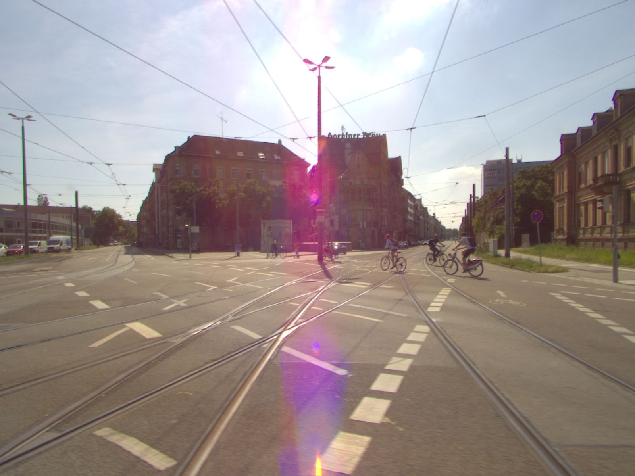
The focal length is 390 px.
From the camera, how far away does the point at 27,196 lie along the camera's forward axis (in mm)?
40755

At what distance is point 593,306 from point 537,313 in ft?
8.25

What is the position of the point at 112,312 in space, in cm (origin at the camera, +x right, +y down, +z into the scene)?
(-454, 159, 852)

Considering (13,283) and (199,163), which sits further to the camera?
(199,163)

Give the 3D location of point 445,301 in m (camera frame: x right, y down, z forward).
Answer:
(3.16, 1.53, 9.73)

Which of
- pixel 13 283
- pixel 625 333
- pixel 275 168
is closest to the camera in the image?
pixel 625 333

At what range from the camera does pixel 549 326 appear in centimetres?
697

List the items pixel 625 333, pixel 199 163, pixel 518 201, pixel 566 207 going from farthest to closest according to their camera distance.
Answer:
pixel 199 163
pixel 518 201
pixel 566 207
pixel 625 333

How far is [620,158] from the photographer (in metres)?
33.5

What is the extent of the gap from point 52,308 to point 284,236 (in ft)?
139

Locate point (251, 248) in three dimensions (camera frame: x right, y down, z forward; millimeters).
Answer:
(-9717, 1403, 56815)

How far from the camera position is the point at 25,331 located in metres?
6.61

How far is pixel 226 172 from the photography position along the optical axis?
68.3 m

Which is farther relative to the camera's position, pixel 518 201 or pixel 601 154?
pixel 518 201

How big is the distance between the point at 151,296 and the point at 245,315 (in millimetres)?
4010

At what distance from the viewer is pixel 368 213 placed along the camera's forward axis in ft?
259

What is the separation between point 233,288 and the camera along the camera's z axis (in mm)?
12737

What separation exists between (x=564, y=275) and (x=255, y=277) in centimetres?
1405

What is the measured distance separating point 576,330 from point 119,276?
1681 cm

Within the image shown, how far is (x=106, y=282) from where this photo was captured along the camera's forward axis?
589 inches

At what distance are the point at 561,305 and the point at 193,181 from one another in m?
63.1

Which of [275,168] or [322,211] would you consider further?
[275,168]

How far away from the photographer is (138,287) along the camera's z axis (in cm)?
1261
